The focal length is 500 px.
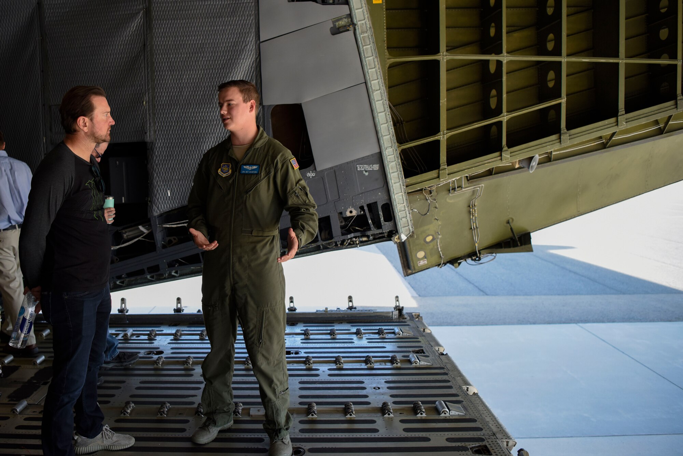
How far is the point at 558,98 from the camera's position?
4914 mm

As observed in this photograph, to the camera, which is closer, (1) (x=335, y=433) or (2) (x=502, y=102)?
(1) (x=335, y=433)

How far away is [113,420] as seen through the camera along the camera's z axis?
310cm

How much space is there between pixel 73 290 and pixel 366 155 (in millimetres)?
2651

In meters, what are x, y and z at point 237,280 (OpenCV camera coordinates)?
(-0.54, 0.27, 2.60)

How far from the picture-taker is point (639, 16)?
5.32 metres

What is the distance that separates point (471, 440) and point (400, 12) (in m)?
4.14

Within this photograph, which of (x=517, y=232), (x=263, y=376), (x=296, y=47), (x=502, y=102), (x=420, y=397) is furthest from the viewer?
(x=517, y=232)

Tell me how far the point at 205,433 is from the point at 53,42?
349 centimetres

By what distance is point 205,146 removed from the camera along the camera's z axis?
13.9ft

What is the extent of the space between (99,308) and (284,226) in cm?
200

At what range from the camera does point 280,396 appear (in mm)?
2650

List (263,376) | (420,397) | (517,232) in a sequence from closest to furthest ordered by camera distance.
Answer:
(263,376) → (420,397) → (517,232)

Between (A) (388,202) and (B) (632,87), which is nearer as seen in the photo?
(A) (388,202)

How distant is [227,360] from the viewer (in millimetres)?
2736

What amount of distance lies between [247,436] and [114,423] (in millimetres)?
877

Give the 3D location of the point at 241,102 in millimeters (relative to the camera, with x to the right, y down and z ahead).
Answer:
(-512, -643, 2549)

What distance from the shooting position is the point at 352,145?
14.0 feet

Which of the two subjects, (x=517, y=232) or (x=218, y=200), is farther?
(x=517, y=232)

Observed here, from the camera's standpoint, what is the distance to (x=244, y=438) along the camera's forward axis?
2869 mm

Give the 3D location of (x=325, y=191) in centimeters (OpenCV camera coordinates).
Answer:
(-14, -32, 435)

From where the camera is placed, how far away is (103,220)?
2482 mm

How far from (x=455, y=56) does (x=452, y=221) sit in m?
1.80
